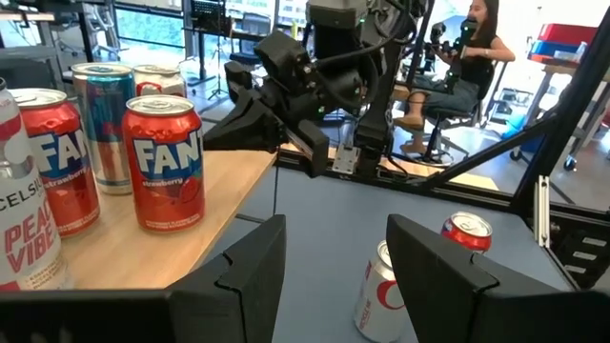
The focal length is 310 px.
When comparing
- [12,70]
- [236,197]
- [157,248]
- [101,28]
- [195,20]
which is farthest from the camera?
[101,28]

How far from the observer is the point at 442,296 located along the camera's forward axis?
2.76 inches

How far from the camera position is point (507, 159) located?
3.007 meters

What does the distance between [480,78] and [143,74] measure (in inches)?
97.01

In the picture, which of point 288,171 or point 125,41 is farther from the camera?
point 125,41

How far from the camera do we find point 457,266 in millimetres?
67

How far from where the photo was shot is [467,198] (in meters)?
0.724

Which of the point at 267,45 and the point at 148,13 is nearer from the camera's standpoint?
the point at 267,45

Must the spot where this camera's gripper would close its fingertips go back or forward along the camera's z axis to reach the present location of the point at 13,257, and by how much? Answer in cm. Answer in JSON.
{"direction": "forward", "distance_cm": 6.8}

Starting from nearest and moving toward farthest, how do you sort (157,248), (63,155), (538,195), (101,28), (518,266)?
(63,155), (157,248), (518,266), (538,195), (101,28)

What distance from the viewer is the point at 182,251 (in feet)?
0.952

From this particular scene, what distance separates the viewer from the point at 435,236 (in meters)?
0.085

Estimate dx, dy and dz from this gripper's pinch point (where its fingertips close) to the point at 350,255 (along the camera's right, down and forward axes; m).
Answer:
(0.061, 0.120, 0.415)

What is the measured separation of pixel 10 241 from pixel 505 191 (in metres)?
0.882

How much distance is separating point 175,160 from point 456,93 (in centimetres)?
237.1

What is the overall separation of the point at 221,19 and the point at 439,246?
4364 millimetres

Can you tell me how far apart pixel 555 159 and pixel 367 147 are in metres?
0.385

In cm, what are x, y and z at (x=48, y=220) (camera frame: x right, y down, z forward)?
(-16.8, 3.0, 19.7)

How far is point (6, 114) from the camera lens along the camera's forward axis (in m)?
0.160

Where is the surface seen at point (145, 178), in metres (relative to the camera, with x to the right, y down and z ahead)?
(-0.145, 0.004, 0.272)

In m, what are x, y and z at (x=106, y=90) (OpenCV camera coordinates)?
(-0.193, -0.080, 0.292)

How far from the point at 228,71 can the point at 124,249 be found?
0.230 metres

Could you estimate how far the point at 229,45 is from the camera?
13.872 ft

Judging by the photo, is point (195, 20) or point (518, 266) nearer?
point (518, 266)

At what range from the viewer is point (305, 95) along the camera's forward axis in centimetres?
33.5

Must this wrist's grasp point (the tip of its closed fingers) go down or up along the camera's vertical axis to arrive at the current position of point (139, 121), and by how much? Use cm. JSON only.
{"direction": "up", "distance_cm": 6.3}

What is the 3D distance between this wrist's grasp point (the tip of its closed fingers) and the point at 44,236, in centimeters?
19.7
